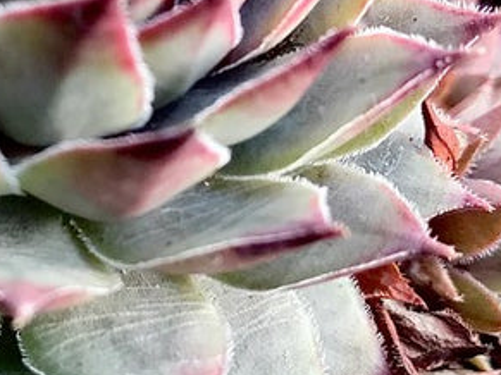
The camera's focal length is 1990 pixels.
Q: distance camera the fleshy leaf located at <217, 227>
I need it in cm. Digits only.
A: 25.9
